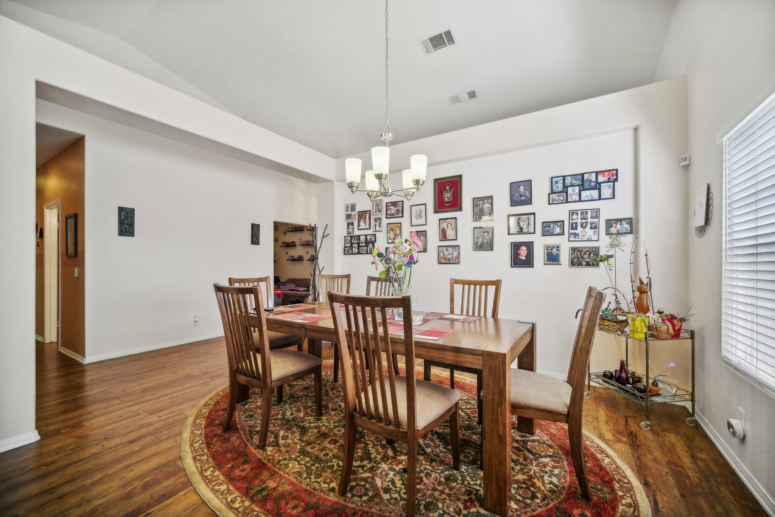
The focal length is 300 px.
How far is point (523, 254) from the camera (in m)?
3.26
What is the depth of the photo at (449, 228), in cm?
375.1
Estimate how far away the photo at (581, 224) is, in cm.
298.1
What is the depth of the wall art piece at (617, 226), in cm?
279.9
